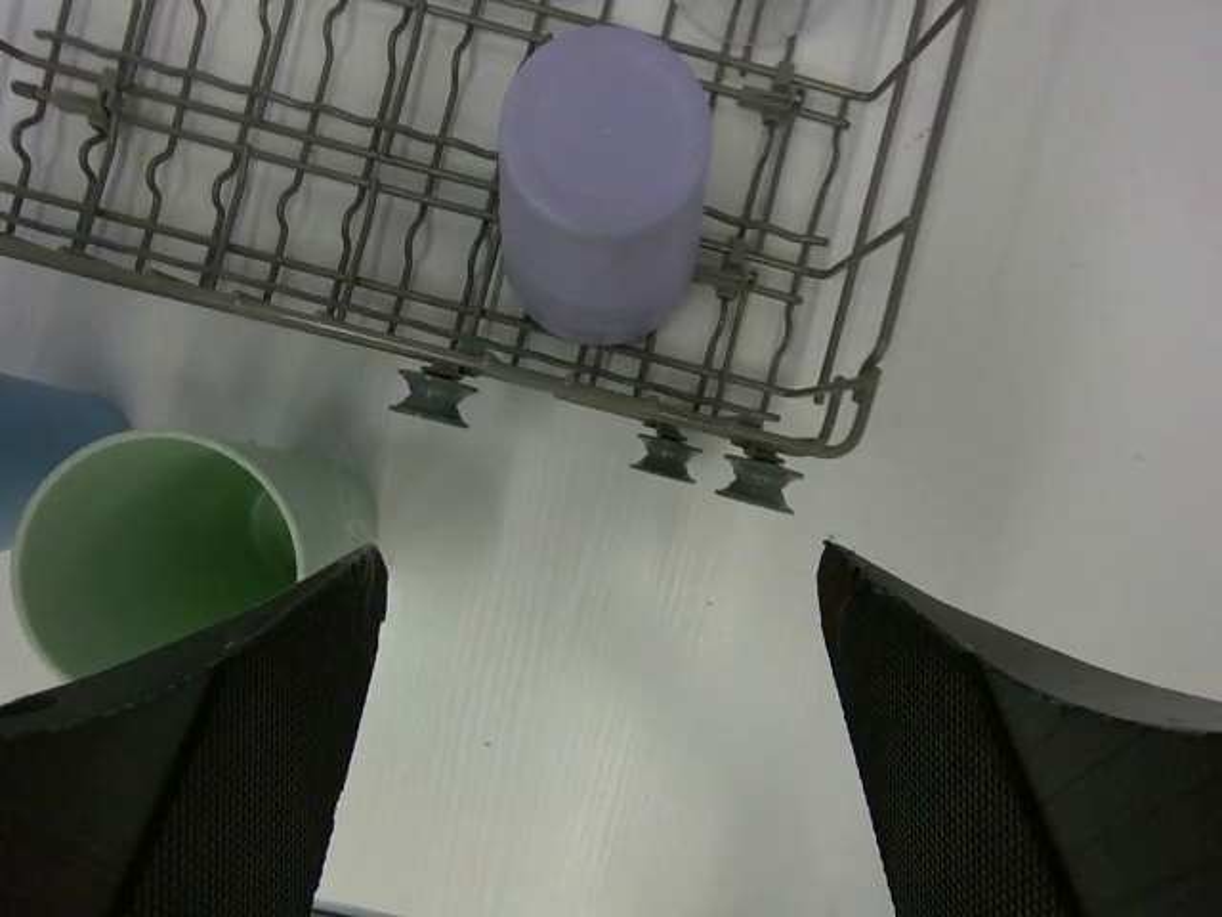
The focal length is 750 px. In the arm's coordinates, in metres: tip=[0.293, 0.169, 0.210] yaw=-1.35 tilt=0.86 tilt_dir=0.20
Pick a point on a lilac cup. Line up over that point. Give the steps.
Lilac cup: at (604, 115)
Spot straight below the gripper: (592, 502)
Offset right in the picture ≈ 0.004 m
Offset up in the picture ≈ 0.116 m
Picture right, in the arm's axes = (cos(yaw), sin(yaw)) = (cos(-1.35), sin(-1.35)) = (0.219, -0.976)
Picture up, in the arm's axes = (-sin(yaw), cos(yaw)) = (0.976, 0.219)
Move = offset right × picture right + offset up × picture up = 0.004 × (0.219, -0.976) + 0.116 × (0.976, 0.219) = (0.114, 0.022) m
Target = tip + move = (0.293, 0.169) + (0.114, 0.022) = (0.407, 0.191) m
Length of the move = √(0.114² + 0.022²) = 0.116 m
Lined up to begin with (within 0.02 m)? 0.116 ≥ 0.02, so no
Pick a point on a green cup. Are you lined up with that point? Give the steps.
Green cup: at (155, 535)
Spot straight below the gripper: (592, 502)
Offset right in the picture ≈ -0.161 m
Offset up in the picture ≈ -0.006 m
Picture right, in the arm's axes = (cos(yaw), sin(yaw)) = (cos(-1.35), sin(-1.35)) = (0.219, -0.976)
Picture up, in the arm's axes = (-sin(yaw), cos(yaw)) = (0.976, 0.219)
Move = offset right × picture right + offset up × picture up = -0.161 × (0.219, -0.976) + (-0.006) × (0.976, 0.219) = (-0.041, 0.156) m
Target = tip + move = (0.293, 0.169) + (-0.041, 0.156) = (0.252, 0.325) m
Length of the move = √((-0.041)² + 0.156²) = 0.161 m
Lined up (within 0.02 m)? 0.161 ≥ 0.02, so no
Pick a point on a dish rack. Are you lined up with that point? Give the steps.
Dish rack: at (337, 218)
Spot straight below the gripper: (592, 502)
Offset right in the picture ≈ -0.116 m
Offset up in the picture ≈ 0.131 m
Picture right, in the arm's axes = (cos(yaw), sin(yaw)) = (cos(-1.35), sin(-1.35)) = (0.219, -0.976)
Picture up, in the arm's axes = (-sin(yaw), cos(yaw)) = (0.976, 0.219)
Move = offset right × picture right + offset up × picture up = -0.116 × (0.219, -0.976) + 0.131 × (0.976, 0.219) = (0.102, 0.142) m
Target = tip + move = (0.293, 0.169) + (0.102, 0.142) = (0.395, 0.311) m
Length of the move = √(0.102² + 0.142²) = 0.175 m
Lined up (within 0.02 m)? 0.175 ≥ 0.02, so no
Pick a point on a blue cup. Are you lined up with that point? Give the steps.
Blue cup: at (48, 421)
Spot straight below the gripper: (592, 502)
Offset right in the picture ≈ -0.207 m
Offset up in the picture ≈ 0.037 m
Picture right, in the arm's axes = (cos(yaw), sin(yaw)) = (cos(-1.35), sin(-1.35)) = (0.219, -0.976)
Picture up, in the arm's axes = (-sin(yaw), cos(yaw)) = (0.976, 0.219)
Move = offset right × picture right + offset up × picture up = -0.207 × (0.219, -0.976) + 0.037 × (0.976, 0.219) = (-0.009, 0.210) m
Target = tip + move = (0.293, 0.169) + (-0.009, 0.210) = (0.284, 0.379) m
Length of the move = √((-0.009)² + 0.210²) = 0.210 m
Lined up (within 0.02 m)? 0.210 ≥ 0.02, so no
